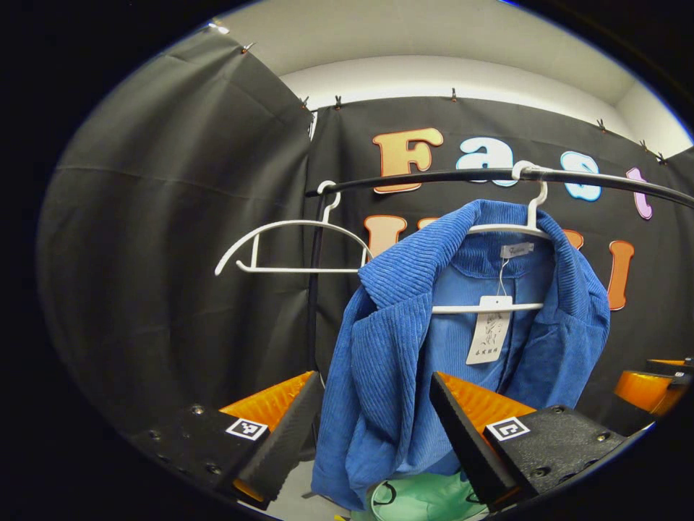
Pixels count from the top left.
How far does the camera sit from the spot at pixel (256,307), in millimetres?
714
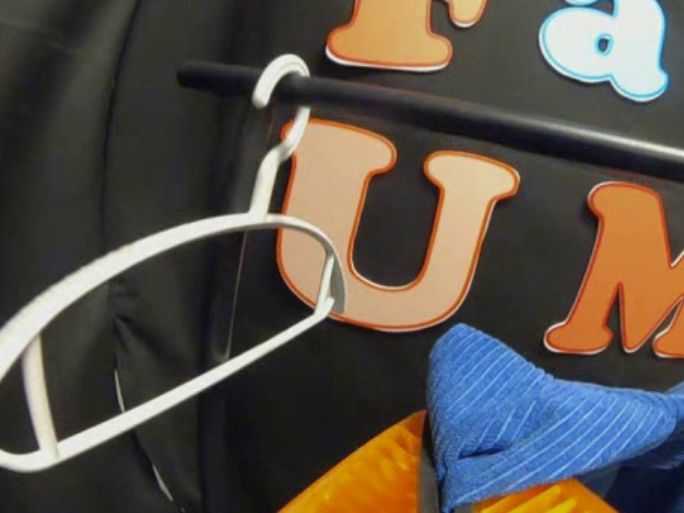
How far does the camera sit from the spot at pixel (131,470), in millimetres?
738
